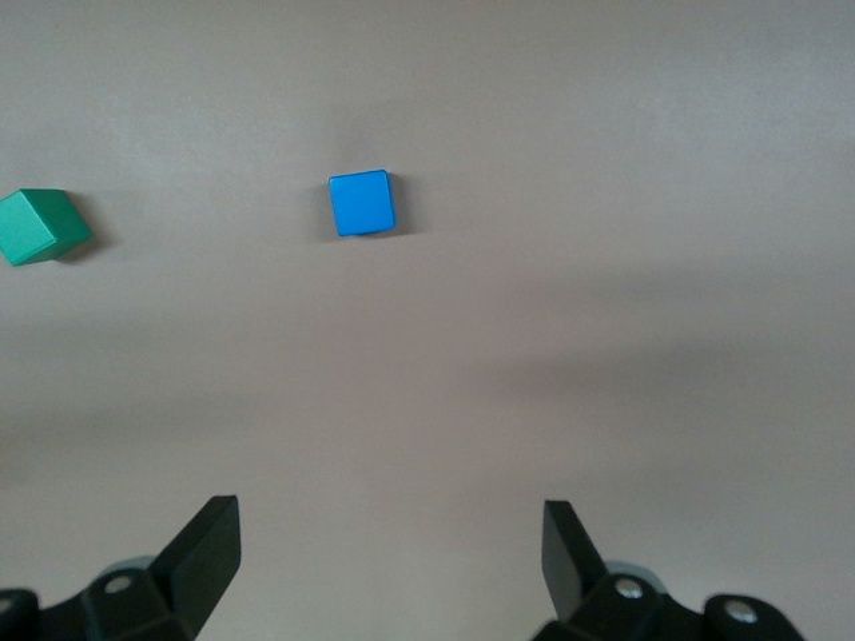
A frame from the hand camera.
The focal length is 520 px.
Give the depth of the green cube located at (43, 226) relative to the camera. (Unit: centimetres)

42.5 centimetres

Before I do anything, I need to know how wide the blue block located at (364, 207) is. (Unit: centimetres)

5.0 centimetres

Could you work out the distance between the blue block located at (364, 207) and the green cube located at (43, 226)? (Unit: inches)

10.5 inches

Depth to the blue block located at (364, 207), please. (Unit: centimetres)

43.2 centimetres

